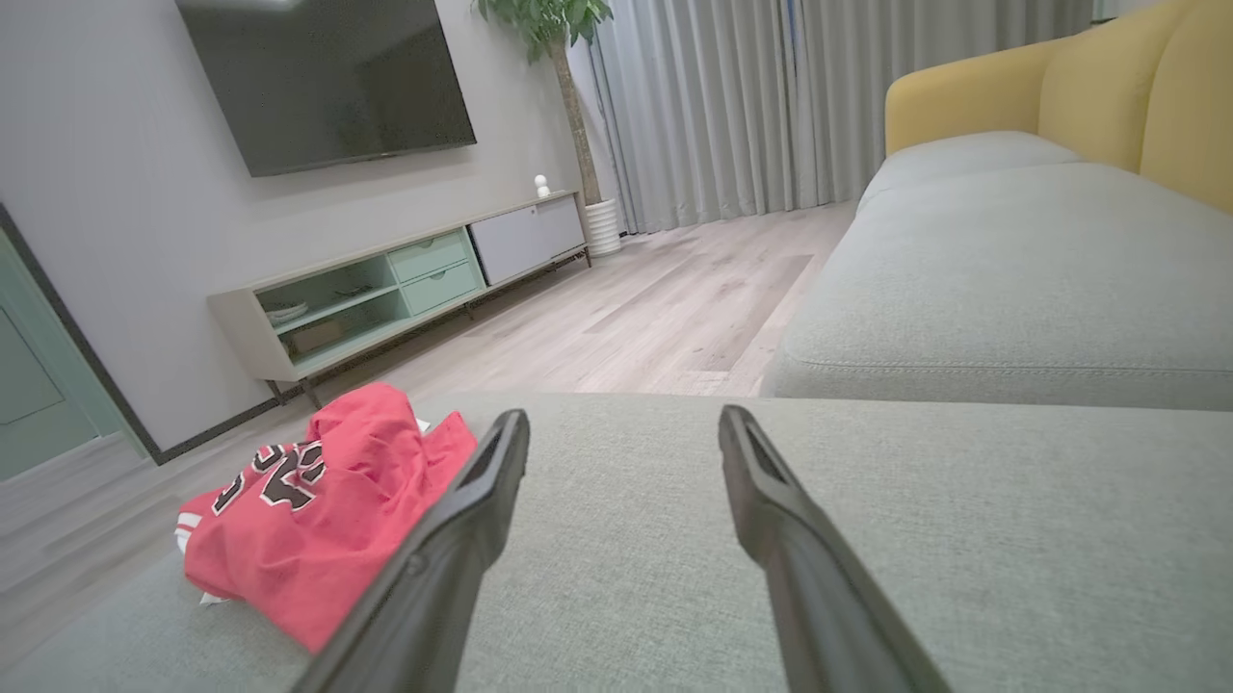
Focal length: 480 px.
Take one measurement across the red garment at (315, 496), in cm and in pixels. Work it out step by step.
Actual size ≈ 18.9 cm
Edges: (236, 598), (398, 391)
Apparent size = √((398 − 236)² + (598 − 391)²) = 263 px
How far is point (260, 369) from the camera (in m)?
1.774
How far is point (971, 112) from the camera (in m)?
1.978
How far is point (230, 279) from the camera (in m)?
1.754
